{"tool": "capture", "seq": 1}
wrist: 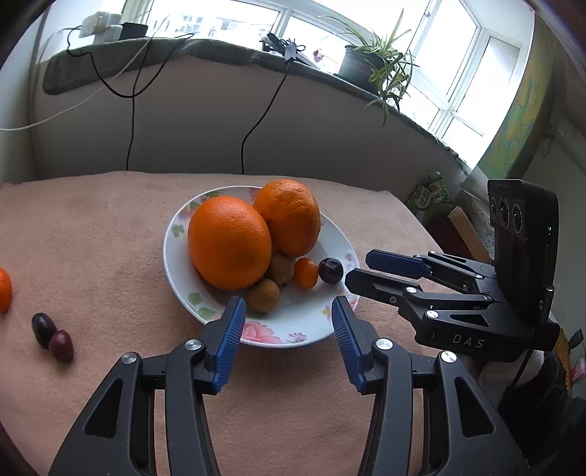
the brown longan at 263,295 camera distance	6.6 in
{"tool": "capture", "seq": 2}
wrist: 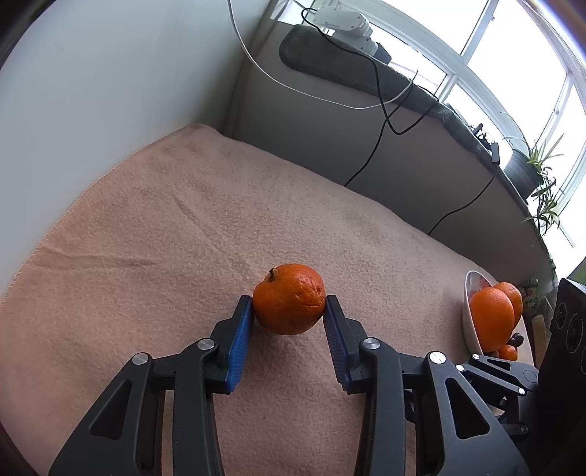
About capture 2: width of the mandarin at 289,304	1.5 in
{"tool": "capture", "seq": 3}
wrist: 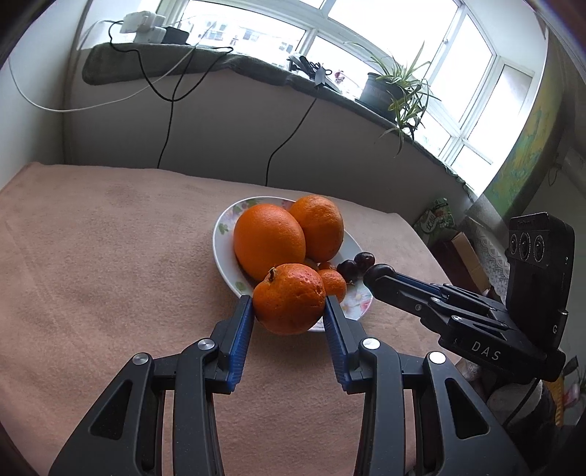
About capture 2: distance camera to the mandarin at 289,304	4.1 in
